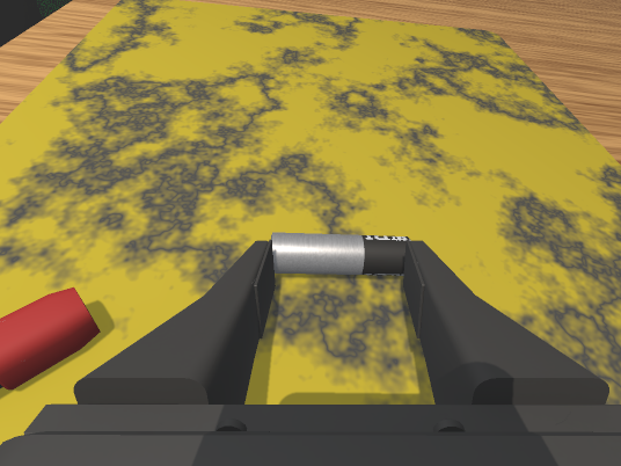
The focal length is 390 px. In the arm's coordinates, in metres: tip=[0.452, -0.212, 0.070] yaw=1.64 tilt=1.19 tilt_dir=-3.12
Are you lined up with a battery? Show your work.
Battery: pixel (338, 254)
Going straight down, the gripper lands at: (333, 289)
Gap right in the picture ≈ -0.001 m
Gap up in the picture ≈ 0.006 m
Picture right, in the arm's axes = (cos(yaw), sin(yaw)) = (cos(1.64), sin(1.64)) = (-0.069, 0.998)
Picture up, in the arm's axes = (-sin(yaw), cos(yaw)) = (-0.998, -0.069)
Move = gap right × picture right + gap up × picture up = -0.001 × (-0.069, 0.998) + 0.006 × (-0.998, -0.069) = (-0.006, -0.001) m
New position = tip + move = (0.452, -0.212) + (-0.006, -0.001) = (0.446, -0.213) m
Length of the move = √((-0.006)² + (-0.001)²) = 0.006 m
Lined up (within 0.02 m)? 0.006 < 0.02, so yes
